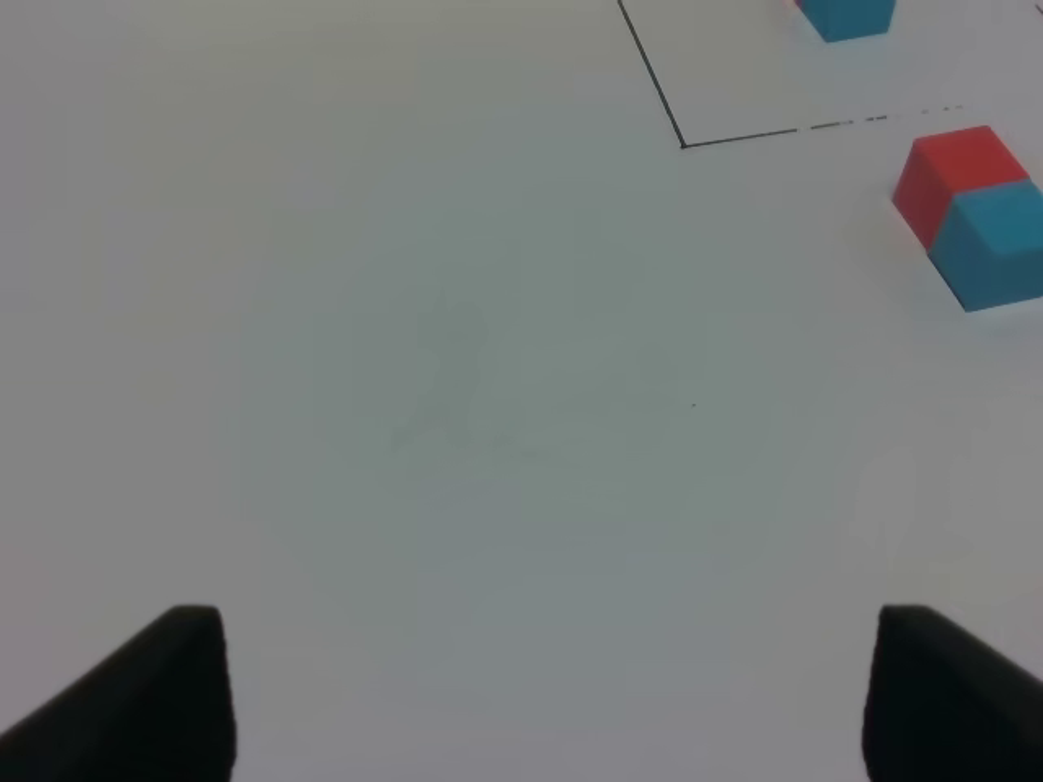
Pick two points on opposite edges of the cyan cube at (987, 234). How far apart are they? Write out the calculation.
Physical size ~ 5.2 cm
Opposite edges: (979, 190), (1000, 304)
Size in pixels = sqrt((1000 - 979)**2 + (304 - 190)**2) = 116 px
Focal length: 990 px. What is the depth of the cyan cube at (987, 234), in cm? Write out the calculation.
Depth = focal length * physical size / size in pixels = 990 * 5.2 / 116 = 44.4 cm
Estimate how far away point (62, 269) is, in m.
0.499
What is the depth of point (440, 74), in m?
0.598
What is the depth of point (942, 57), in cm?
58.4
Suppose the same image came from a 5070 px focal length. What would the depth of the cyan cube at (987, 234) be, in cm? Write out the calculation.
Depth = focal length * physical size / size in pixels = 5070 * 5.2 / 116 = 227.3 cm
